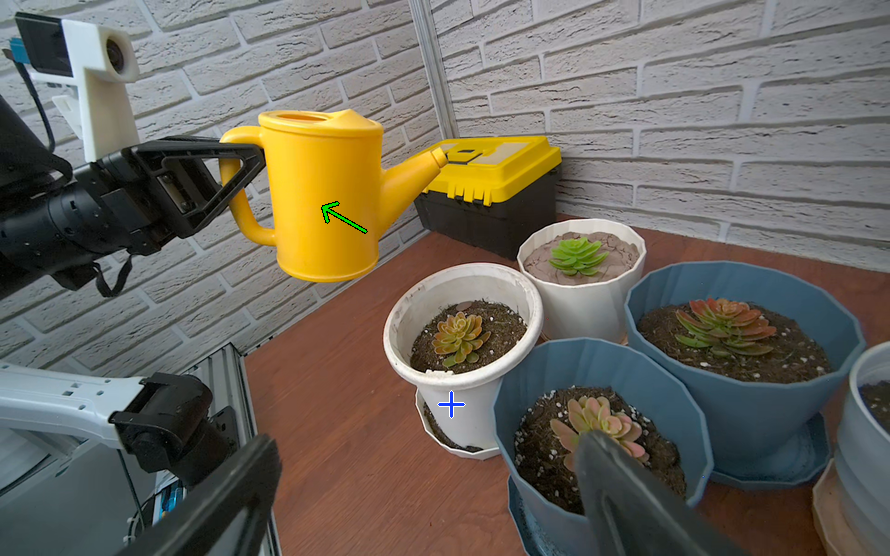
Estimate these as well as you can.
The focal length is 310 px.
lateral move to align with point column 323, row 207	8.3 cm left
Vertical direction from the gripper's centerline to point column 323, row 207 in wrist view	up
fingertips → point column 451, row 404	21.9 cm
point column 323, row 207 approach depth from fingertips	17.0 cm
